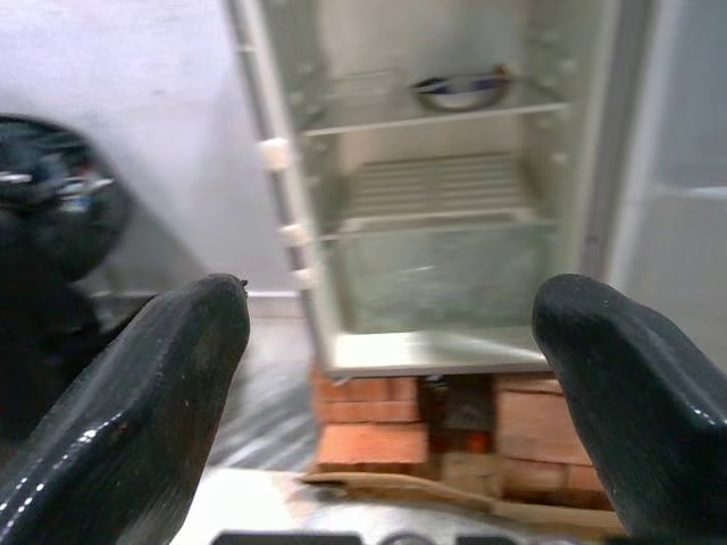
How far away does point <185, 462> sit from the point where this was shot?
Answer:
Approx. 7.2 cm
I'd like the distance from the camera to point <469, 504>.
Answer:
Approx. 83.0 cm
Who's farther from the camera here, point <683, 409> or point <398, 438>?
Answer:
Point <398, 438>
